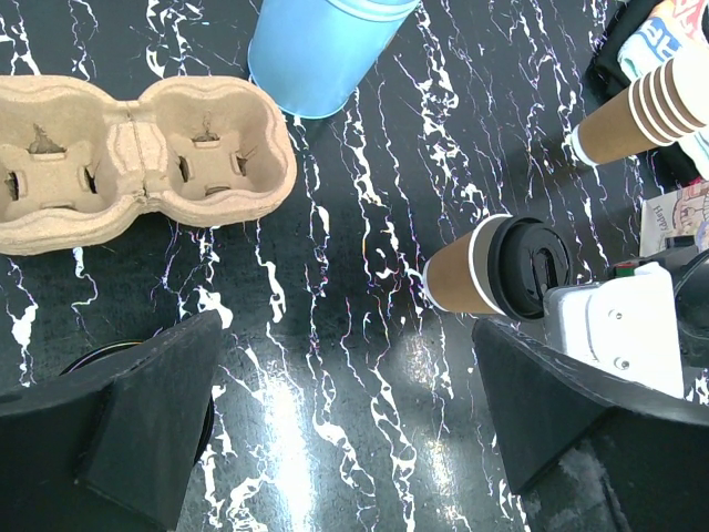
- Printing this photo line by line beginning at the top, would the takeout coffee cup at (x=501, y=268) start printing earlier than the brown cup carrier at (x=197, y=152)?
- no
- To shift a zoomed-in viewing window from the black lid at (x=527, y=259) over to the brown cup carrier at (x=197, y=152), would the window move right or left?
- left
- If this shot were displayed mirrored, like a selfie preview, is the brown cup carrier at (x=197, y=152) on the right or left of the black lid at (x=527, y=259)?
- right
